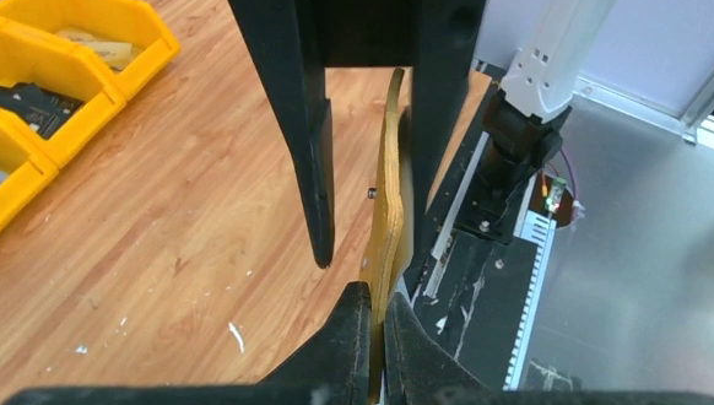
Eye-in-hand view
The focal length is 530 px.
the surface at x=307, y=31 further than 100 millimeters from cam yes
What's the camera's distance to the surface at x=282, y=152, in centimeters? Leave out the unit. 66.7
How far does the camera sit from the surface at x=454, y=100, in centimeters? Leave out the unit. 14.8
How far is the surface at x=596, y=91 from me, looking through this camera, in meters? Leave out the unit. 0.843
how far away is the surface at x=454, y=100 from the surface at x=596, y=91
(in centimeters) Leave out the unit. 79.8
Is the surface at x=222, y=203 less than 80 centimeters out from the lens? yes
